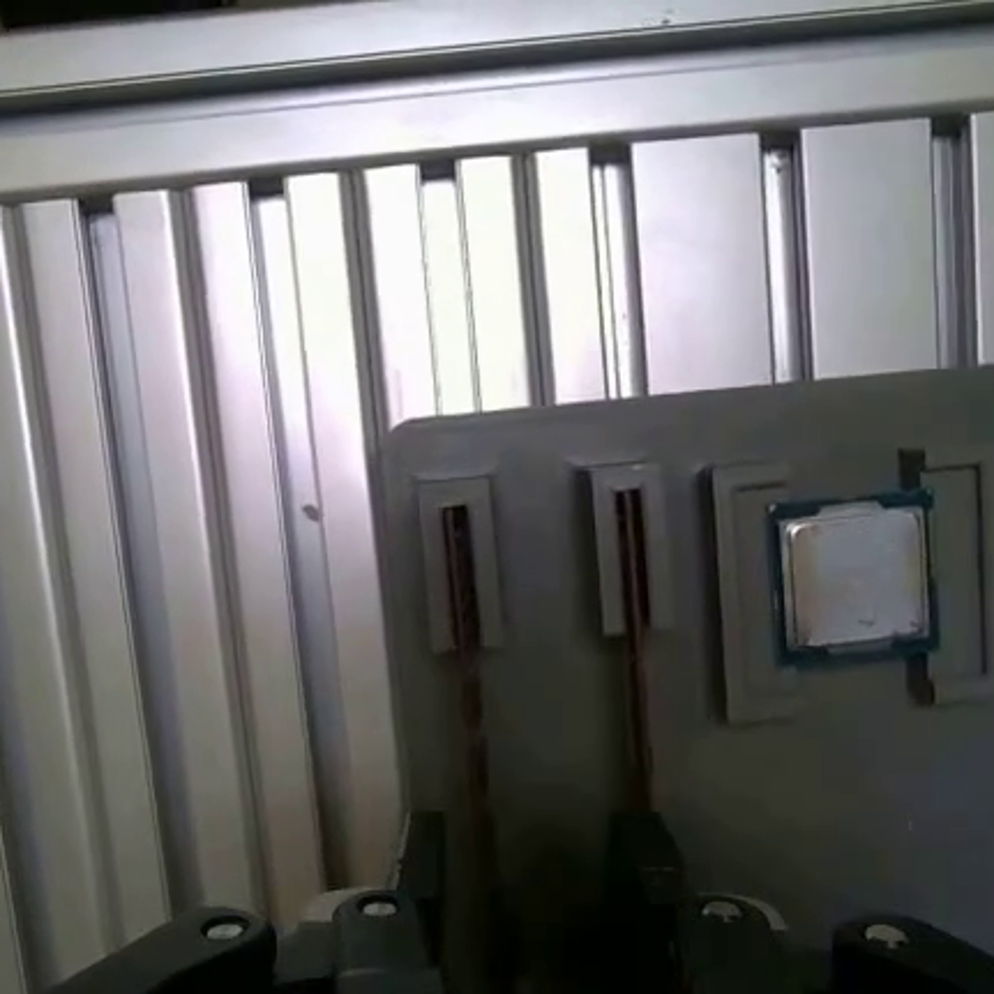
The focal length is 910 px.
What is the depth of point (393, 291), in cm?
21.2
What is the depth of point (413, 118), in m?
0.207
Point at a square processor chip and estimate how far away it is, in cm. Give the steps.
Location: (854, 577)
Opposite edges: (849, 501), (860, 658)
Apparent size = √((860 − 849)² + (658 − 501)²) = 157 px
Actual size ≈ 3.5 cm
Distance = focal length × actual size / apparent size = 910 × 3.5 / 157 = 20.3 cm
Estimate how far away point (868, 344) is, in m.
0.213
